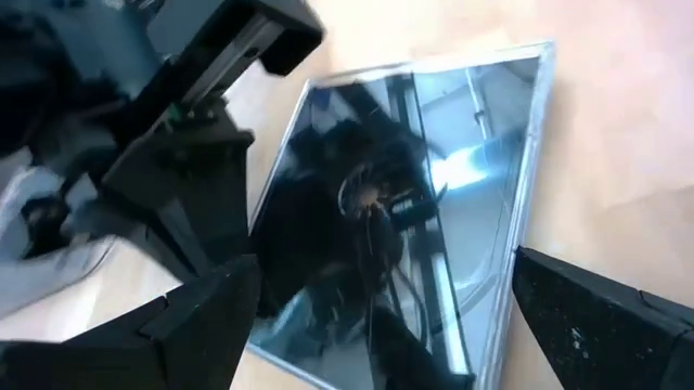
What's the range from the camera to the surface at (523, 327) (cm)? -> approx. 11.2 cm
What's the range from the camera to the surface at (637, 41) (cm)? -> approx. 13.3 cm
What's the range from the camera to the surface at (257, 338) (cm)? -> approx. 16.0 cm
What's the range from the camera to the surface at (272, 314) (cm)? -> approx. 16.2 cm
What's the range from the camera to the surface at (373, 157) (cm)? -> approx. 16.3 cm
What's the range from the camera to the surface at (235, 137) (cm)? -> approx. 18.3 cm
